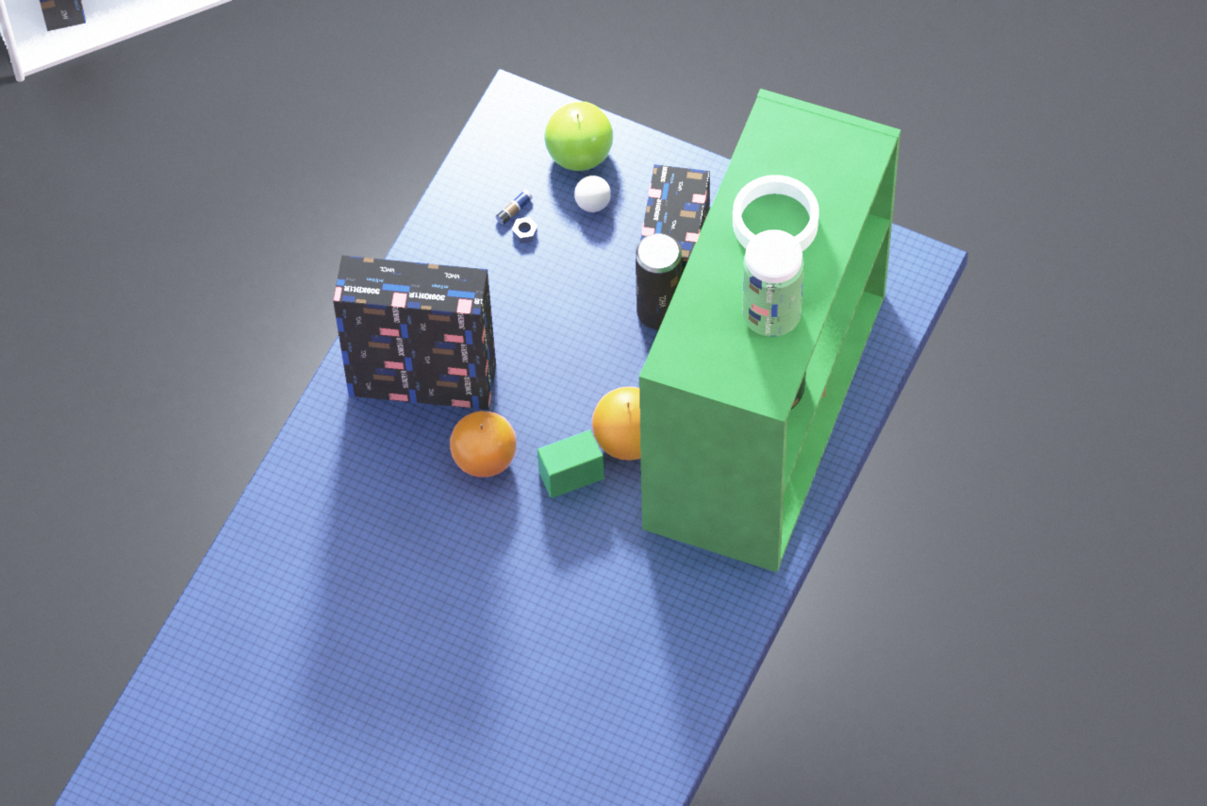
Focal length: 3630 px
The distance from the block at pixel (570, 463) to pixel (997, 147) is 138 cm.
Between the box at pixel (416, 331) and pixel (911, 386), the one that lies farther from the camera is pixel (911, 386).
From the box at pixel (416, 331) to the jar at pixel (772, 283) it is 50 cm.
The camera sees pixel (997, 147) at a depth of 525 cm.
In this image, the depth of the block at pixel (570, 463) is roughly 408 cm.
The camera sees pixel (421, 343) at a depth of 407 cm.
